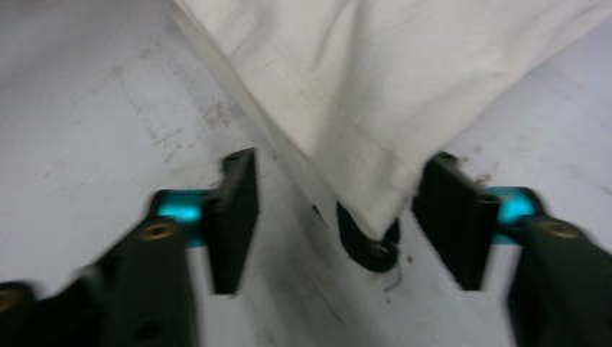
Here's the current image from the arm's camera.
The surface at [257, 153] is how far from the camera, in millimeters? Roughly is fine. Just the number.
135
How far is the surface at [511, 125] beyond the surface at [482, 328] as seen from the camera, in millimeters? Roughly is fine. Just the number.
30
How far off is the surface at [578, 182] from whoever took this picture, in millimeters? Roughly is fine. Just the number.
120
